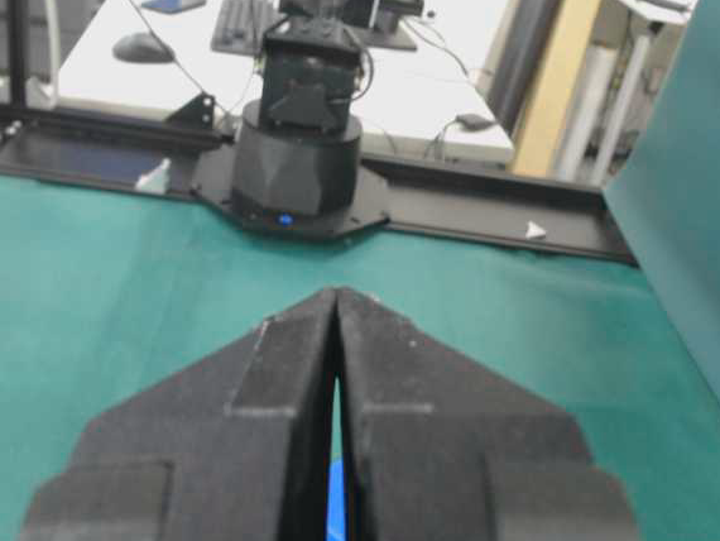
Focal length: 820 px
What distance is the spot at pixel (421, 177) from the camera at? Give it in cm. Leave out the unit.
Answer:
92.4
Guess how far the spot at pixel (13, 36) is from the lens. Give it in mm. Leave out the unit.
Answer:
869
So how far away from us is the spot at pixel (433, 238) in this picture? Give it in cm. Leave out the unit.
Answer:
81.1
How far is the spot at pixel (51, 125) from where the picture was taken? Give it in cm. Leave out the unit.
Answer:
88.5
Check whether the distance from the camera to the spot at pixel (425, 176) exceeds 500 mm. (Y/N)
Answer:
Y
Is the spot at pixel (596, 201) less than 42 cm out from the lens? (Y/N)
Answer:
N
